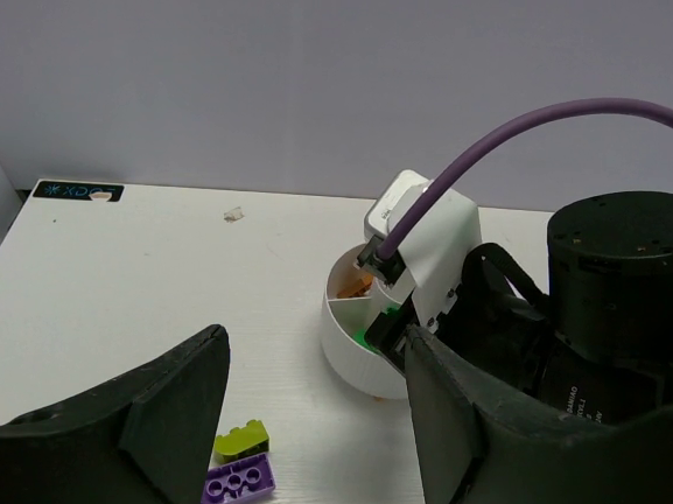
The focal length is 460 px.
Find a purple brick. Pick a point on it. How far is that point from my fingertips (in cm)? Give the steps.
Where the fingertips would meet: at (315, 336), depth: about 14.9 cm
Purple brick: at (243, 481), depth: about 38.8 cm
Forward = object depth - fingertip depth = 38.8 - 14.9 = 23.9 cm
Right of the fingertips: about -7.0 cm
Down from the fingertips: about 15.1 cm
Total distance = sqrt(forward^2 + right^2 + down^2) = sqrt(23.9^2 + (-7.0)^2 + 15.1^2) = 29.1 cm
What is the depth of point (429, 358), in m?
0.112
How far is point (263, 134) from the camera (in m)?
0.583
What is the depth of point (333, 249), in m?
0.594
